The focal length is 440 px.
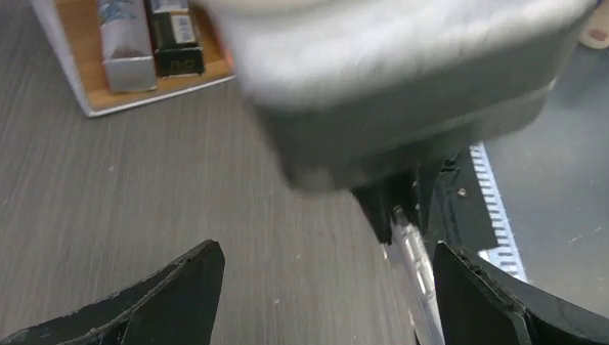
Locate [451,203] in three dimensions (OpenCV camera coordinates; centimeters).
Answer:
(16.8, 3.5, 49.0)

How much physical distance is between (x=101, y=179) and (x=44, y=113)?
0.344 feet

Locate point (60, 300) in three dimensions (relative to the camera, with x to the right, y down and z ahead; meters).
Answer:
(-0.201, 0.107, 0.378)

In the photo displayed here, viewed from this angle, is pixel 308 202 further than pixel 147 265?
Yes

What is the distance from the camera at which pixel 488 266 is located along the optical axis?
0.113m

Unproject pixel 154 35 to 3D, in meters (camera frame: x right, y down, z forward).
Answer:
(-0.161, -0.147, 0.501)

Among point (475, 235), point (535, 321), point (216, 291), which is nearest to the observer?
point (535, 321)

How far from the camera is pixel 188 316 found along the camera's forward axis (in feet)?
0.375

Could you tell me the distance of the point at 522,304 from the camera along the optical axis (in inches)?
3.39

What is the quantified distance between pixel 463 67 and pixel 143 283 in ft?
0.292

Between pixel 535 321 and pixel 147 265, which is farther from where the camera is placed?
pixel 147 265

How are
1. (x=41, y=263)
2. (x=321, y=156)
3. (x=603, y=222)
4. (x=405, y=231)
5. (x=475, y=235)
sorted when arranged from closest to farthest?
(x=321, y=156) < (x=405, y=231) < (x=41, y=263) < (x=475, y=235) < (x=603, y=222)

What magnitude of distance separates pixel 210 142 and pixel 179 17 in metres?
0.147

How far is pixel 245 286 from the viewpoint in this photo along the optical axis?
406 millimetres

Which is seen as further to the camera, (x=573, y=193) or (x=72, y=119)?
(x=573, y=193)

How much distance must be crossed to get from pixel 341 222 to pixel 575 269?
26.9cm

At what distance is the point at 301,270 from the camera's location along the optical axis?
1.384 ft

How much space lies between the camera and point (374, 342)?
0.391m

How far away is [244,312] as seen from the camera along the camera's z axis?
1.284ft

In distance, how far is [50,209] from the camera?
0.423 metres

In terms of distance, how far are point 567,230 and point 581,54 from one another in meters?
0.370

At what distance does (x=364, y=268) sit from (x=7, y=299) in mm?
306

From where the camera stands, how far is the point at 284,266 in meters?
0.421
